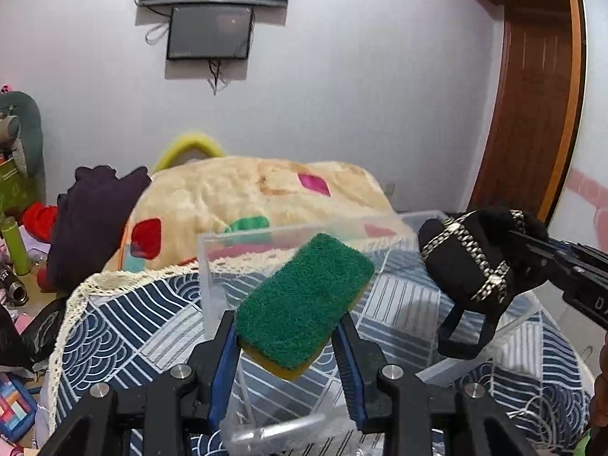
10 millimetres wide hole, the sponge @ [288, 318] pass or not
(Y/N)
N
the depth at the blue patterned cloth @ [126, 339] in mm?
215 millimetres
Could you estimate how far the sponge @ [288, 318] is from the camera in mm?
106 millimetres
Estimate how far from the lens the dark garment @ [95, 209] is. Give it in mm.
541 millimetres
